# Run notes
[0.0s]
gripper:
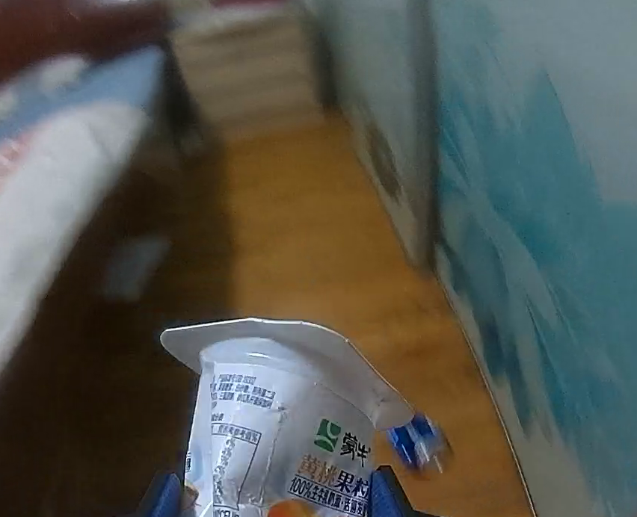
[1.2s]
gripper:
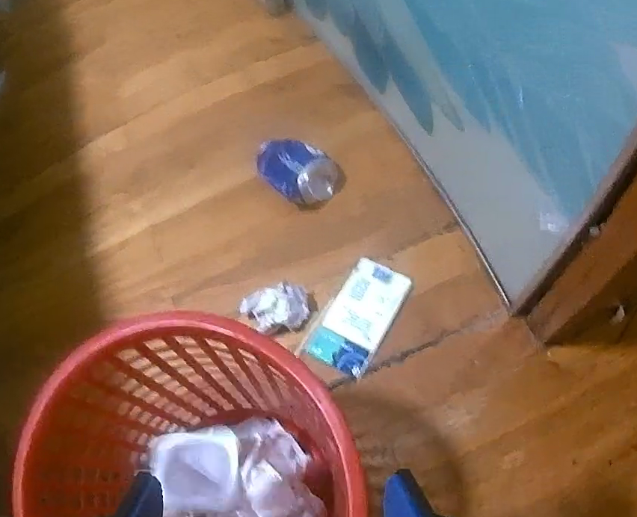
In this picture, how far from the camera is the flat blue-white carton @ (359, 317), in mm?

Close to 553 mm.

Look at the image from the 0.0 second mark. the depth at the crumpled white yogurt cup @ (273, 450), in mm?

About 97 mm.

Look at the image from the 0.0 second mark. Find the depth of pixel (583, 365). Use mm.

Roughly 463 mm from the viewpoint.

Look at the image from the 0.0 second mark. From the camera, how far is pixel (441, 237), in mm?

Pixel (441, 237) sits about 965 mm away.

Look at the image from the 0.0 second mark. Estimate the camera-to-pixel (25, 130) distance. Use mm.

Pixel (25, 130) sits about 1200 mm away.

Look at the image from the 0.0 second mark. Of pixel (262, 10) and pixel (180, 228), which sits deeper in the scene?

My answer is pixel (262, 10).

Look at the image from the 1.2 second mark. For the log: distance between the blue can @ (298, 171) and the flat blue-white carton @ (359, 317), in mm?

About 209 mm apart.

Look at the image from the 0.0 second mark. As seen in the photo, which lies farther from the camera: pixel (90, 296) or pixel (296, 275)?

It would be pixel (296, 275).

